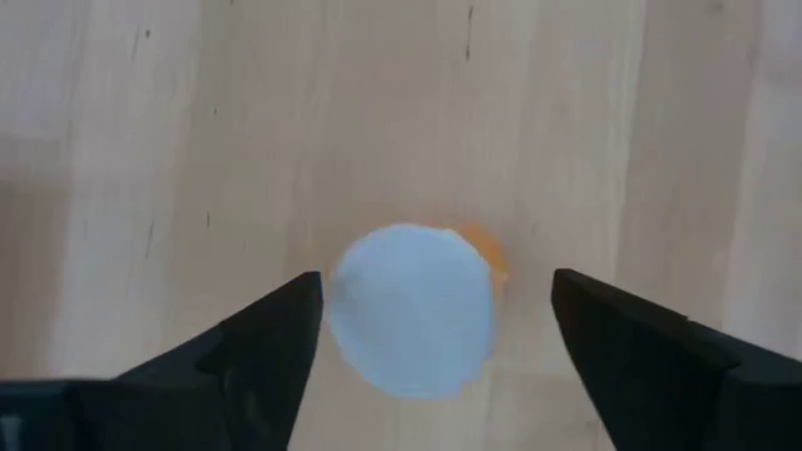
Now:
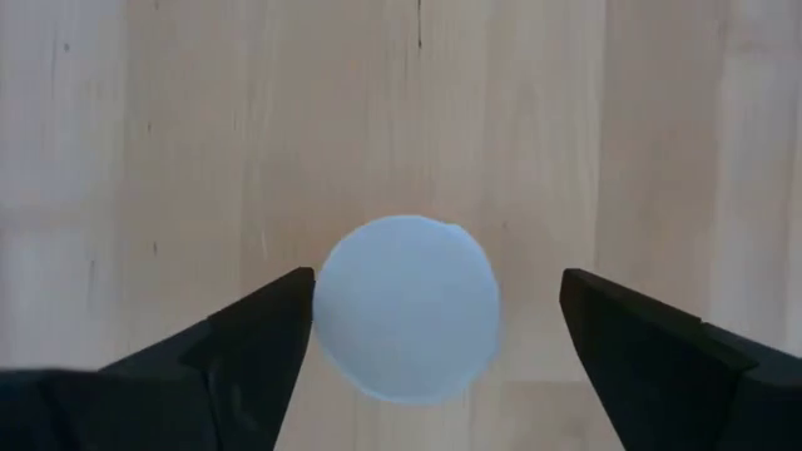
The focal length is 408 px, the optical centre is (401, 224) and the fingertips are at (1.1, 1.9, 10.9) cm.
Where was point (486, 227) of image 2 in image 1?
[514, 228]
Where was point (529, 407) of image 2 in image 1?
[537, 403]
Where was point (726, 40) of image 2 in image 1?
[755, 69]
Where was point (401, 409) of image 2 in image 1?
[413, 402]
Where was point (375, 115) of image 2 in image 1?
[421, 119]
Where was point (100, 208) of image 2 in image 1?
[161, 188]
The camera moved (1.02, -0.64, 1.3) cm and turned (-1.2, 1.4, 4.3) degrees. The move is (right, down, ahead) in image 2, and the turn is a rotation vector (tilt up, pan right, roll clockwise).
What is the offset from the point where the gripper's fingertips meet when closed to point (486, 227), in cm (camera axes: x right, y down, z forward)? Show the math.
In image 1: (514, 228)
Lens distortion: small
With the camera's turn undone = (514, 228) rotated by (1.2, -1.4, -4.3) degrees = (503, 211)
Disparity in x = 503 - 486 = 17 px
Pixels from centre = 503 - 401 = 102 px
Depth = (focal length * move right - pixels from centre * move ahead) / disparity = (408 * 1.02 - 102 * 1.3) / 17 = (416.16 - 132.6) / 17 = 283.56 / 17 = 16.7 cm
Right of the camera = (x - centre x) * depth / focal length = (486 - 401) * 16.7 / 408 = 3.5 cm
Down from the camera = (y - centre y) * depth / focal length = (227 - 224) * 16.7 / 408 = 0.1 cm
Offset = (right, down, depth) - fingertips = (3.5, 0.1, 16.7) - (1.1, 1.9, 10.9) = (2.4, -1.8, 5.8) cm
Between the fingers? no
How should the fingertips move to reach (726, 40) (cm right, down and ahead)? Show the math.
In image 1: (755, 69)
Lens distortion: small
With the camera's turn undone = (755, 69) rotated by (1.2, -1.4, -4.3) degrees = (728, 37)
Disparity in y = 37 - 40 = -3 px, too small to triangulate
Depth: about 16.0 cm
Right of the camera: about 12.9 cm
Down from the camera: about -7.3 cm
Offset = (right, down, depth) - fingertips = (12.9, -7.3, 16.0) - (1.1, 1.9, 10.9) = (11.8, -9.2, 5.1) cm
Between the fingers? no
